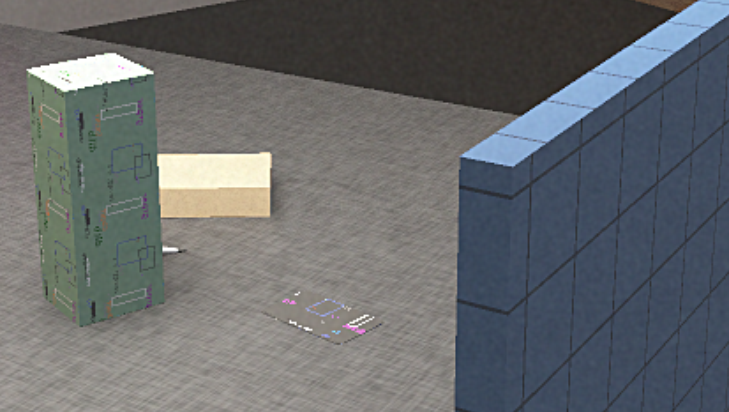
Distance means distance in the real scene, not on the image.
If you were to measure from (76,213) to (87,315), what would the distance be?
8.8 cm

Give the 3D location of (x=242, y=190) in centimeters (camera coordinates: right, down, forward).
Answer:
(-11.2, -1.4, 139.0)

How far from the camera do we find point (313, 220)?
1.395m

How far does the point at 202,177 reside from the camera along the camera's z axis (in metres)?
1.409

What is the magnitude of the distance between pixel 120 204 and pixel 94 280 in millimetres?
64

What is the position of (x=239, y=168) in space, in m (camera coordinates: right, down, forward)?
(-0.118, -0.035, 1.431)

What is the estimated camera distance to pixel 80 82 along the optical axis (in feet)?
3.723

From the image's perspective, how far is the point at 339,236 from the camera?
1361mm

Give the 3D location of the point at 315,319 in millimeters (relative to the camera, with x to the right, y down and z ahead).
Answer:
(-39, 89, 1206)

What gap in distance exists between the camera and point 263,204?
4.580ft

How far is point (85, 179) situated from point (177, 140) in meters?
0.445

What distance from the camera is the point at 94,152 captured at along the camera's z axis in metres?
1.149

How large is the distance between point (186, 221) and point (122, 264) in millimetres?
198

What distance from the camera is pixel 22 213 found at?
1.408 m

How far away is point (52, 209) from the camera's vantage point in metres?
1.185

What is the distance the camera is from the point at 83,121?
3.723 ft
